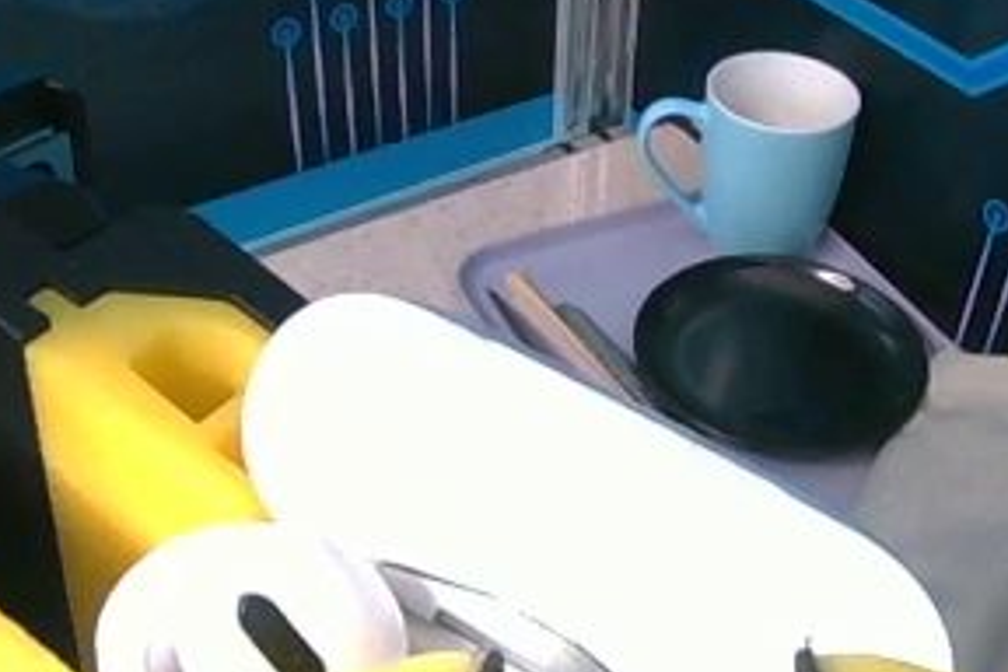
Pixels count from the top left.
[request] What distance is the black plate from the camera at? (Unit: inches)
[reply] 28.0 in
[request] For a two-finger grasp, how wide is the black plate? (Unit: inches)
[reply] 5.9 in
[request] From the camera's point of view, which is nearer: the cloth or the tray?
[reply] the cloth
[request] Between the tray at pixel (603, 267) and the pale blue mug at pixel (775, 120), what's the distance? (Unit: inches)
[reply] 5.0 in
